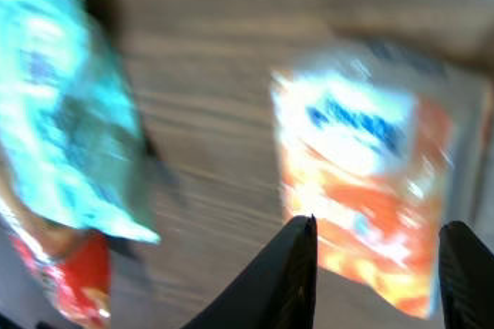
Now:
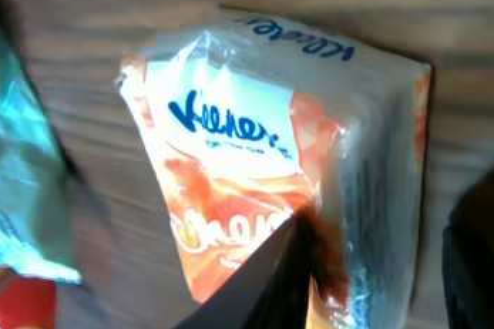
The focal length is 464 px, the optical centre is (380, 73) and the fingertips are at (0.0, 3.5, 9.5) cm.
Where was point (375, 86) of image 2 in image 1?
[466, 97]
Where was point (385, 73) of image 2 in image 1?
[465, 86]
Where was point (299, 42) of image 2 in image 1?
[411, 64]
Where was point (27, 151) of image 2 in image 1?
[116, 131]
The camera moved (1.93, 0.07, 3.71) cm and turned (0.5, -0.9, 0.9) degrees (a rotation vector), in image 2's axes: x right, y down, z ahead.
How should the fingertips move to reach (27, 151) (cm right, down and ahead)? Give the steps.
Same point in image 1: (116, 131)
Lens distortion: small
Without the rotation = (116, 131) rotated by (-0.5, 0.9, -0.9) degrees = (126, 139)
Parallax in x = 126 - 27 = 99 px
Pixels from centre = 126 - 380 = -254 px
Depth = (focal length × move right - pixels from centre × move ahead) / parallax = (464 × 1.93 - (-254) × 3.71) / 99 = (895.52 - (-942.34)) / 99 = 1837.86 / 99 = 18.6 cm
Right of the camera ≈ -14.3 cm
Down from the camera ≈ 3.2 cm
Offset = (right, down, depth) - fingertips = (-14.3, 3.2, 18.6) - (0.0, 3.5, 9.5) = (-14.3, -0.3, 9.1) cm
Between the fingers? no
